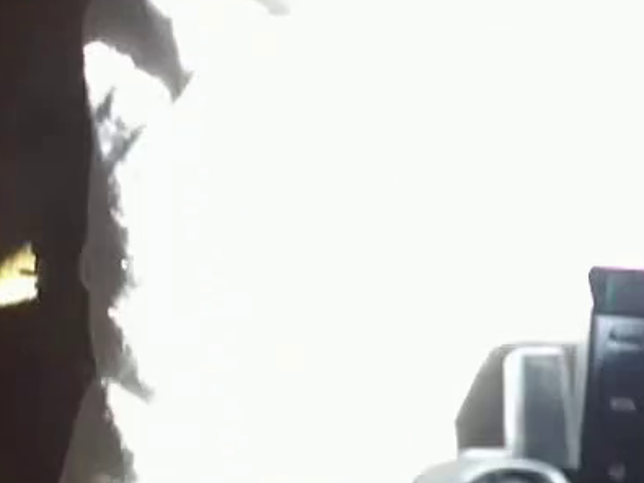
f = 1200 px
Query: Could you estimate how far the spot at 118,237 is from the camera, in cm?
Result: 36.3 cm
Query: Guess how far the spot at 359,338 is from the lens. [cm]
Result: 32.2 cm
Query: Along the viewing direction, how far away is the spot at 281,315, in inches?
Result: 13.1 in
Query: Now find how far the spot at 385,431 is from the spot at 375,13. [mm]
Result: 120 mm
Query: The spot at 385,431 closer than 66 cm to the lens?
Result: yes
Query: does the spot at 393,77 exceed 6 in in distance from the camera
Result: yes
